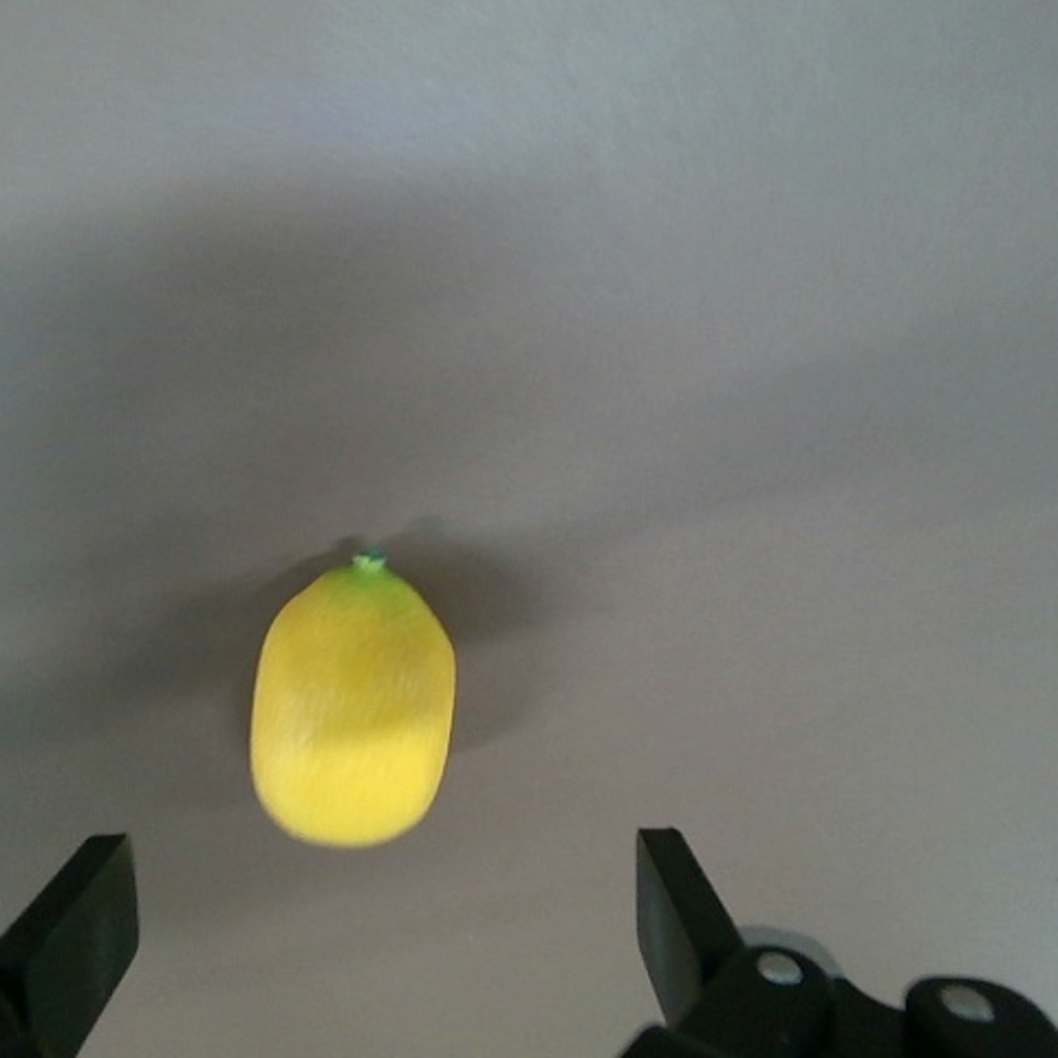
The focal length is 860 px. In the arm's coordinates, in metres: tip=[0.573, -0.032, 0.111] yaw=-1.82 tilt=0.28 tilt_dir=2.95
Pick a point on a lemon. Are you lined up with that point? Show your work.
Lemon: at (358, 673)
Spot straight below the gripper: (397, 618)
Offset right in the picture ≈ -0.011 m
Offset up in the picture ≈ -0.010 m
Picture right, in the arm's axes = (cos(yaw), sin(yaw)) = (cos(-1.82), sin(-1.82)) = (-0.247, -0.969)
Picture up, in the arm's axes = (-sin(yaw), cos(yaw)) = (0.969, -0.247)
Move = offset right * picture right + offset up * picture up = -0.011 * (-0.247, -0.969) + (-0.010) * (0.969, -0.247) = (-0.007, 0.013) m
Target = tip + move = (0.573, -0.032) + (-0.007, 0.013) = (0.566, -0.019) m
Length of the move = sqrt((-0.007)^2 + 0.013^2) = 0.015 m
Lined up (within 0.02 m)? 0.015 < 0.02, so yes
